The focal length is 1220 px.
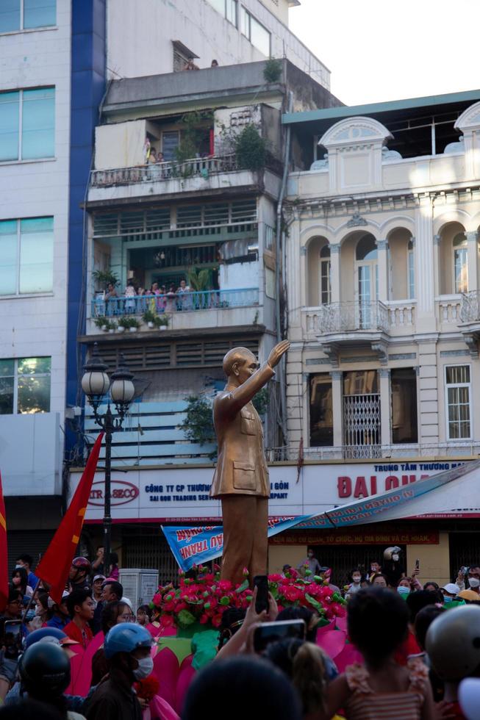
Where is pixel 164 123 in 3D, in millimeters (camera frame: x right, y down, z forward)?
(-2028, -6329, 32562)

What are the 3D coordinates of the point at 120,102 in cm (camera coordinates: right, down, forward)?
(-322, -692, 3266)

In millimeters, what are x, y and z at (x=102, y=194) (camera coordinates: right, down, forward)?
(-3575, -4312, 31625)

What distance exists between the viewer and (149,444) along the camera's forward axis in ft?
99.7

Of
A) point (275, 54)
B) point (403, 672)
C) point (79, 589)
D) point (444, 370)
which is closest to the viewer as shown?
point (403, 672)

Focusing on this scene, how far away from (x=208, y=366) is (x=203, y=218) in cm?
378

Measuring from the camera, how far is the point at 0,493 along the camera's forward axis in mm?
10172

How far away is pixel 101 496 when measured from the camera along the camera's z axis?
97.5 ft

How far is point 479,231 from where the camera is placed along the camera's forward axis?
29.0 metres

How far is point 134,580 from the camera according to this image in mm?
17250

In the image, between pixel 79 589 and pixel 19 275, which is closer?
pixel 79 589

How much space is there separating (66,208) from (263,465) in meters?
22.6

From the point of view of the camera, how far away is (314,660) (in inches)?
158

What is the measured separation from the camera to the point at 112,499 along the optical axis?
1170 inches

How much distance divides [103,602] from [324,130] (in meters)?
22.4

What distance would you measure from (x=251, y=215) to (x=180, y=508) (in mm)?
7452

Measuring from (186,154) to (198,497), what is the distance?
8.69 meters

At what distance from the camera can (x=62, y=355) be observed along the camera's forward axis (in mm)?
31688

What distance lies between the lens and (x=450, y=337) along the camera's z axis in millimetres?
28938

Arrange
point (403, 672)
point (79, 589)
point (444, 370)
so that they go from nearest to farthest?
1. point (403, 672)
2. point (79, 589)
3. point (444, 370)

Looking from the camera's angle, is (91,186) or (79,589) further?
(91,186)

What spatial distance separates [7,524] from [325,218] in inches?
450

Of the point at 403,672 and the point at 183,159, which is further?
the point at 183,159
